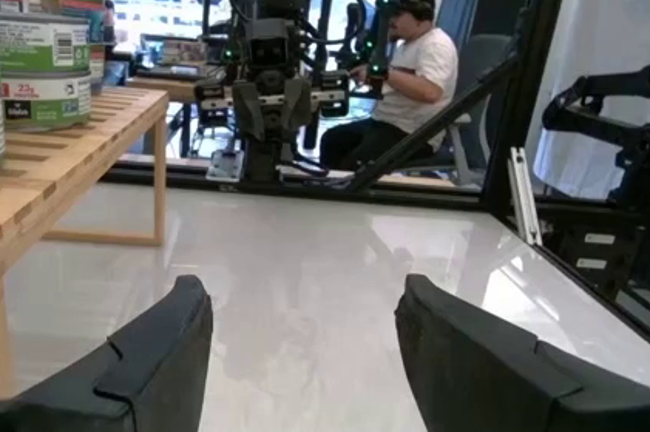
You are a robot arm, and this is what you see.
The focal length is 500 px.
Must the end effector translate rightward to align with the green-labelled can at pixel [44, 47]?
No
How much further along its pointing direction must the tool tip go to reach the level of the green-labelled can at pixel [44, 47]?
The green-labelled can at pixel [44, 47]: 23 cm.
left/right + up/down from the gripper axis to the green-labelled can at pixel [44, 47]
It's 14 cm left and 5 cm up.
